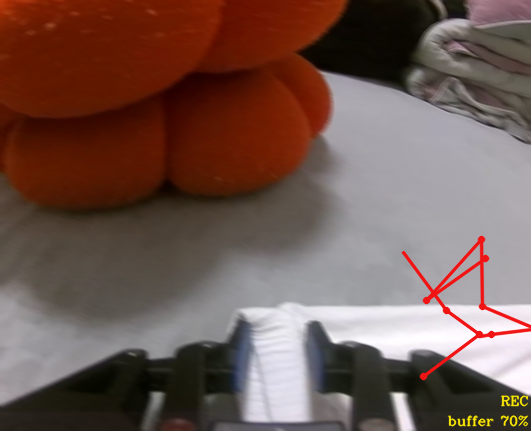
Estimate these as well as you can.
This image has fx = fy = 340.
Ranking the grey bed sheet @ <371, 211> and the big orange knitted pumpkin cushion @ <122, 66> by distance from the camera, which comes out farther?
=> grey bed sheet
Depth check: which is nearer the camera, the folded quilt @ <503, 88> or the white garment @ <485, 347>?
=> white garment
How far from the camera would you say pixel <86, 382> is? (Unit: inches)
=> 2.9
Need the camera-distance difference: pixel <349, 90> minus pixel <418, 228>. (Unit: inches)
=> 14.0
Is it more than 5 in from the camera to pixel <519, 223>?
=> yes
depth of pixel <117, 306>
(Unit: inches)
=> 6.2
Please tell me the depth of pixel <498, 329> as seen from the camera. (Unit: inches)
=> 6.4
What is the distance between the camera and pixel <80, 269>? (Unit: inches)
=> 6.8
